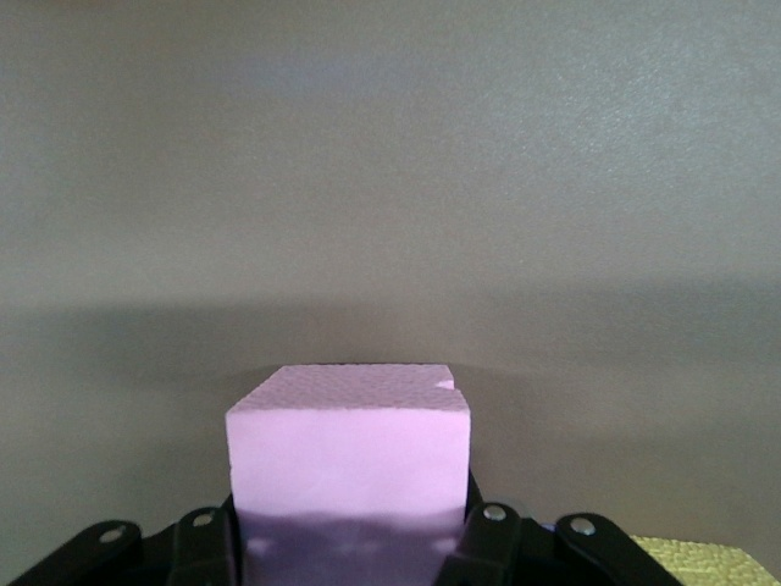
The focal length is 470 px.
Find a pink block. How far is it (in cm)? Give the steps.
Location: (350, 452)
Edge pixels: (231, 475), (466, 475)
Size in the image = 466 - 231 = 235 px
Physical size ≈ 5.6 cm
Depth = focal length * physical size / size in the image = 470 * 5.6 / 235 = 11.2 cm
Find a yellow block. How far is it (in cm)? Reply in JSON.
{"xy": [698, 564], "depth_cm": 17.5}
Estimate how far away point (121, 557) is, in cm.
10.1
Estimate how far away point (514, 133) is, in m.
0.17
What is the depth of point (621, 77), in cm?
16.1
